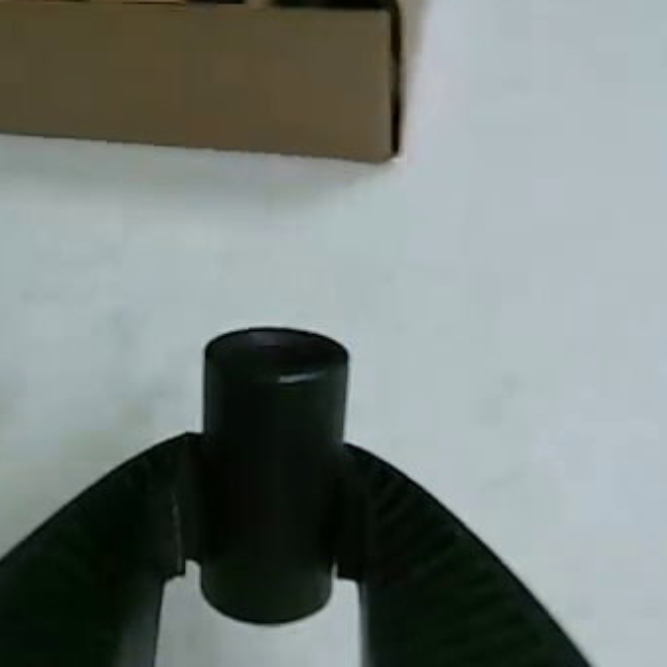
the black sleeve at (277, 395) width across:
1.8 cm
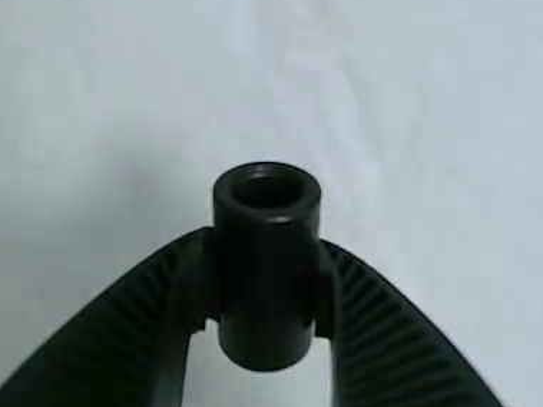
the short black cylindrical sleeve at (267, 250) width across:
2.2 cm
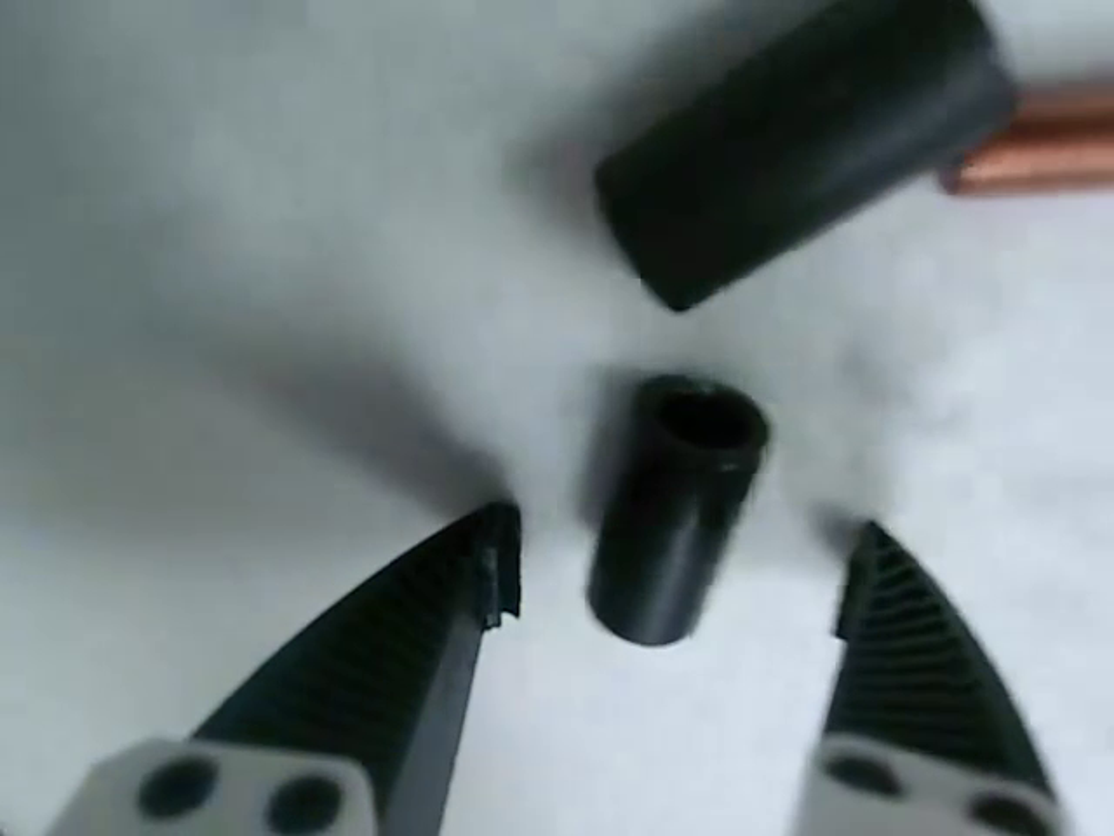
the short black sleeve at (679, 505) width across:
1.6 cm
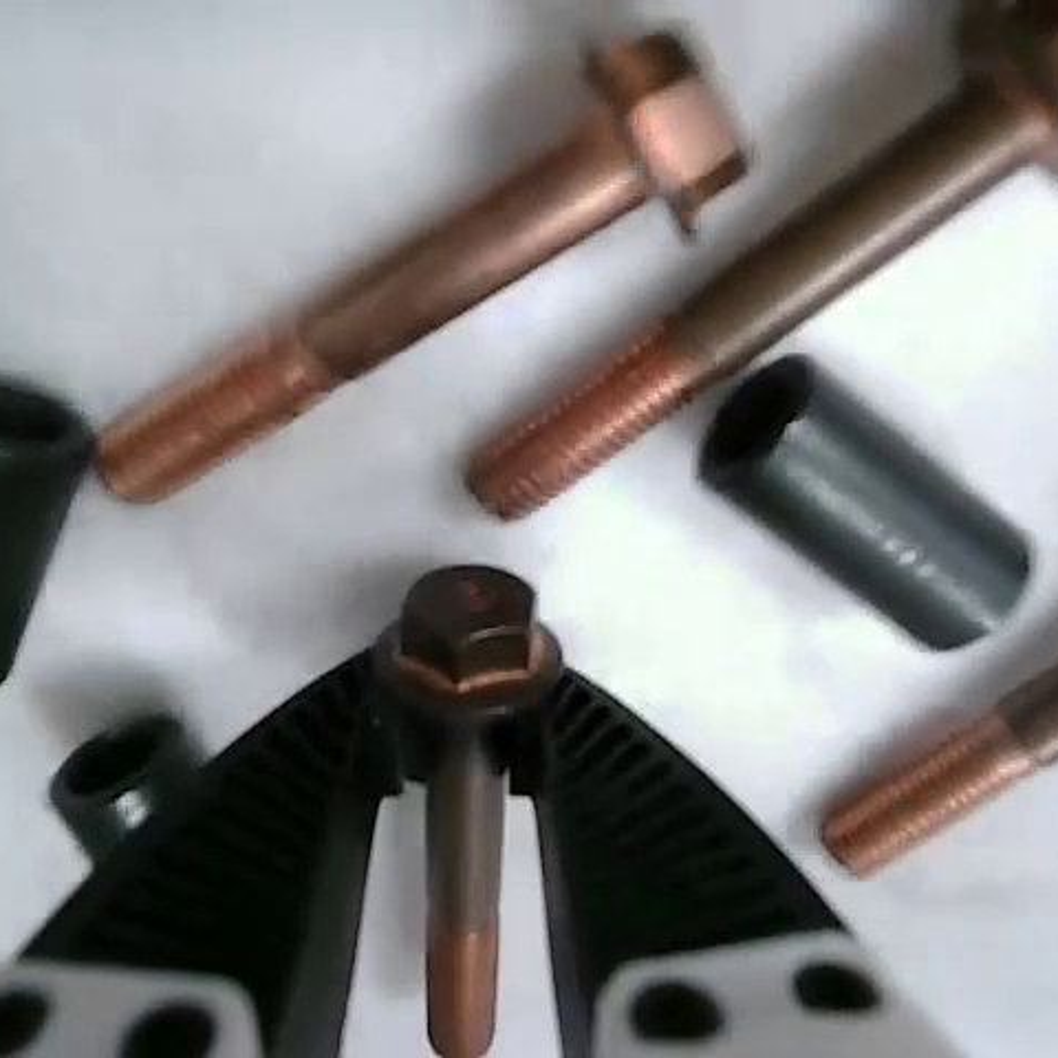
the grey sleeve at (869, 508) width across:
1.6 cm
